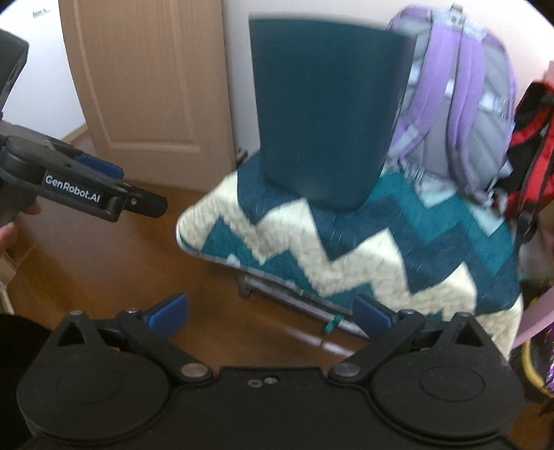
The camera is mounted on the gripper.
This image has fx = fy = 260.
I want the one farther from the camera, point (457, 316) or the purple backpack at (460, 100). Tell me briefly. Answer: The purple backpack at (460, 100) is the more distant one.
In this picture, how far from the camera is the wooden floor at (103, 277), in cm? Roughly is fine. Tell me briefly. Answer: The depth is 78 centimetres.
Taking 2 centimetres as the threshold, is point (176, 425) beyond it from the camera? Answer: yes
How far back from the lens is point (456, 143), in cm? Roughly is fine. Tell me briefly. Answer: Close to 40 centimetres.
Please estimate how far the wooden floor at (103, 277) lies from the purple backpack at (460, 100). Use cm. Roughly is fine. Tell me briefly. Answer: Straight line: 116 centimetres.
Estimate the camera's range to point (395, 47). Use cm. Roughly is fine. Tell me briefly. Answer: 20 centimetres or so.
